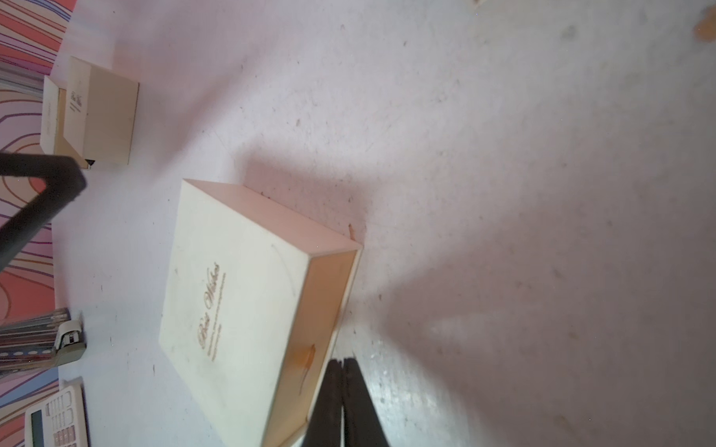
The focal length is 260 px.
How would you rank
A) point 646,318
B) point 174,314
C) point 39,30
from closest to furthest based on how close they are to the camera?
1. point 646,318
2. point 174,314
3. point 39,30

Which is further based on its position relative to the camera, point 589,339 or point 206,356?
point 206,356

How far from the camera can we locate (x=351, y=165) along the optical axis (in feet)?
0.38

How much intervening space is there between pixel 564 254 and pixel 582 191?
0.057ft

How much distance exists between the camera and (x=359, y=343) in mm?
117

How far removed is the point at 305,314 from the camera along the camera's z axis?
0.328ft

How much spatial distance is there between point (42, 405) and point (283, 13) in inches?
24.74

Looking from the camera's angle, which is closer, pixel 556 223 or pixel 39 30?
pixel 556 223

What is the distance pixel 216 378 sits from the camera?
121 mm

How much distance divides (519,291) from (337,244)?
64 mm

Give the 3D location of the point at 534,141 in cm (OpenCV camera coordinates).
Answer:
(5.3, -2.3, 8.4)

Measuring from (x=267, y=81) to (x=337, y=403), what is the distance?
148 mm

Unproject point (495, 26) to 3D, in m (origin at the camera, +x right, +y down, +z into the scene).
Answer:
(0.044, -0.060, 0.089)

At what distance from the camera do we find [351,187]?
11.7 cm

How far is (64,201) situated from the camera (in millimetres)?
129

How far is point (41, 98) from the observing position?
52.4 centimetres

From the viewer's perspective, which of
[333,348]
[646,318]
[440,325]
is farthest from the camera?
[333,348]

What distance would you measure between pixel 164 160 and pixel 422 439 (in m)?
0.25

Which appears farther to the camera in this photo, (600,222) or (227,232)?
(227,232)

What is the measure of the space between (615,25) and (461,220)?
0.06m

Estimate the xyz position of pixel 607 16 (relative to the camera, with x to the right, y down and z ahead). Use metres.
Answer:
(0.067, -0.052, 0.076)

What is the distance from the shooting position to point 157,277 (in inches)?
8.64

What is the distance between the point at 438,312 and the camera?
99 mm
